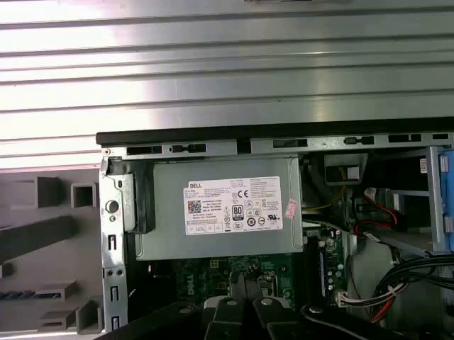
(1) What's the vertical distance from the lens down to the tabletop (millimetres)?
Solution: about 379 millimetres
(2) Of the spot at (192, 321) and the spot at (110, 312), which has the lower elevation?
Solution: the spot at (110, 312)
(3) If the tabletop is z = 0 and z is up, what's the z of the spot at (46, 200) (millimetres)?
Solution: about 26 millimetres
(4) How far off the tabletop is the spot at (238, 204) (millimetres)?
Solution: about 155 millimetres
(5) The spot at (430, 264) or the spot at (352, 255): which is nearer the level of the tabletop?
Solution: the spot at (352, 255)
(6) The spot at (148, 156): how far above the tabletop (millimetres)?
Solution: about 165 millimetres
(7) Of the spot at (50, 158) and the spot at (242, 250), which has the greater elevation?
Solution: the spot at (242, 250)
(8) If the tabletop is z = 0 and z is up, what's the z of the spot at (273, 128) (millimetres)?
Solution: about 169 millimetres
